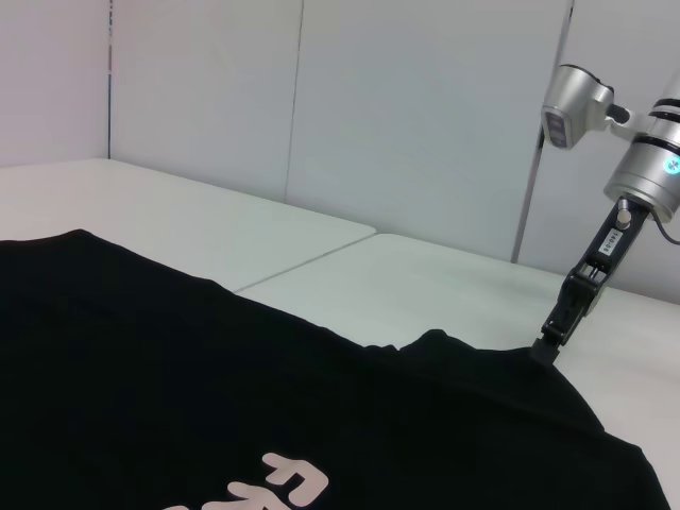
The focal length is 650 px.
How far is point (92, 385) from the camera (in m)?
0.454
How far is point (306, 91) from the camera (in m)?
0.959
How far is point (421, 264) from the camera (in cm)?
82.1
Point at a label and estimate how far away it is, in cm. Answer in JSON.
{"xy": [614, 236], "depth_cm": 52.1}
